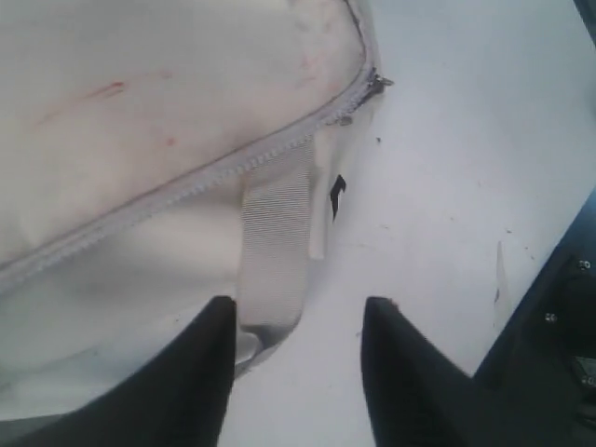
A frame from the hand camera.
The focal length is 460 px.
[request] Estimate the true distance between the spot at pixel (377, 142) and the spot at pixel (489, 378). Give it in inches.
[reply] roughly 7.9 in
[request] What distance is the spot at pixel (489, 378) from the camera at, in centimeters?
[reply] roughly 35.6 cm
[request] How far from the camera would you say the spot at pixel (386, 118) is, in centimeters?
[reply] roughly 36.0 cm
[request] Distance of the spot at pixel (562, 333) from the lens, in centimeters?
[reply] roughly 37.9 cm
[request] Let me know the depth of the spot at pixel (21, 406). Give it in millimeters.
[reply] roughly 212 mm
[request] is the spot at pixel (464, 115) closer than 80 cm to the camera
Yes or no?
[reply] yes
